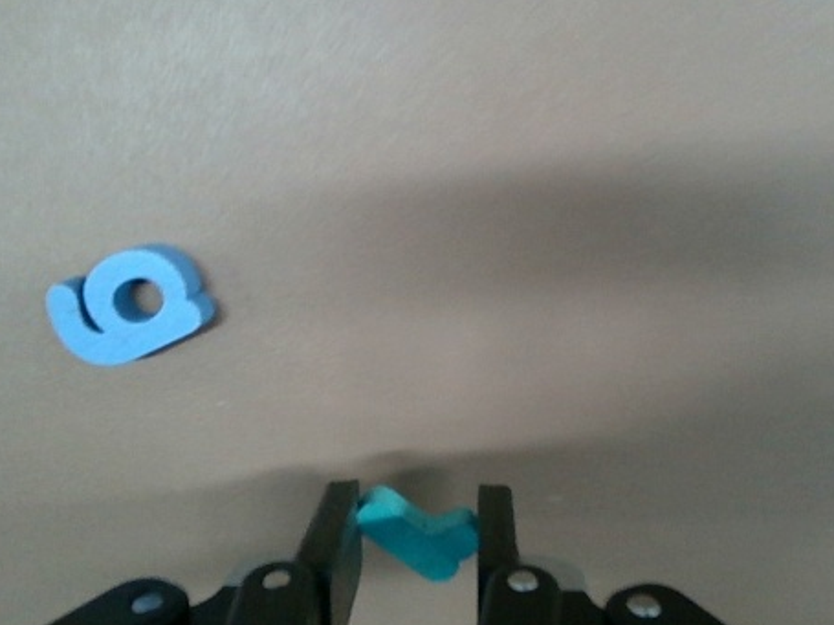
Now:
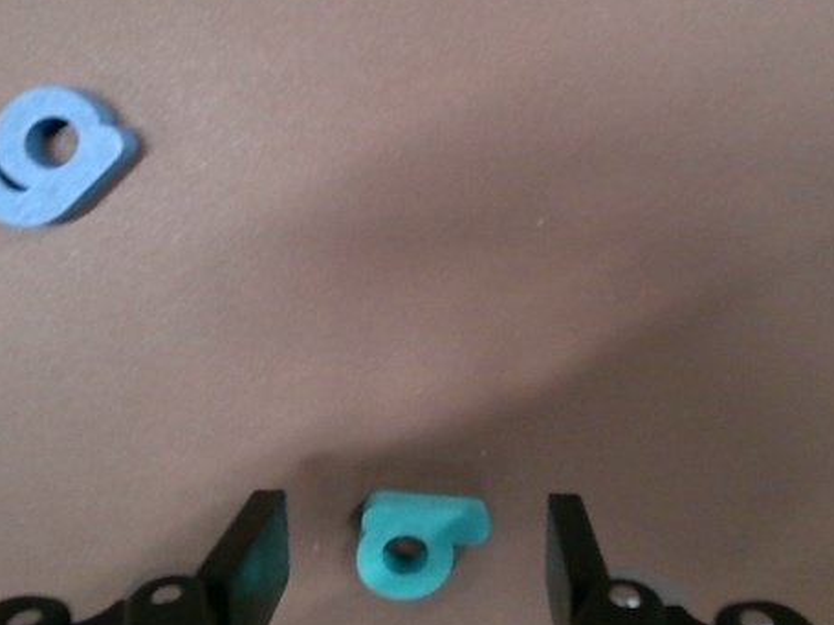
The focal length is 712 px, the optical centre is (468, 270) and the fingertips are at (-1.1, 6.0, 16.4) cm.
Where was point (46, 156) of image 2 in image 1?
[131, 305]
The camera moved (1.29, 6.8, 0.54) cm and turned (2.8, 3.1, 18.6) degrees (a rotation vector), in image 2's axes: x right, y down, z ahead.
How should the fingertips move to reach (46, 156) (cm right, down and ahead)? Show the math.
Same point in image 1: (131, 305)
Lens distortion: small
Corrected for the turn = (131, 305) rotated by (-2.8, -3.1, -18.6) degrees = (116, 457)
Parallax in y = 457 - 156 = 301 px
Pixels from centre = 457 - 270 = 187 px
Depth = (focal length * move down - pixels from centre * move ahead) / parallax = (712 * 6.8 - 187 * 0.54) / 301 = (4841.6 - 100.98) / 301 = 4740.62 / 301 = 15.7 cm
Right of the camera = (x - centre x) * depth / focal length = (46 - 468) * 15.7 / 712 = -9.3 cm
Down from the camera = (y - centre y) * depth / focal length = (156 - 270) * 15.7 / 712 = -2.5 cm
From the fingertips = (right, down, depth) - fingertips = (-9.3, -2.5, 15.7) - (-1.1, 6.0, 16.4) = (-8.2, -8.5, -0.7) cm
Between the fingers? no
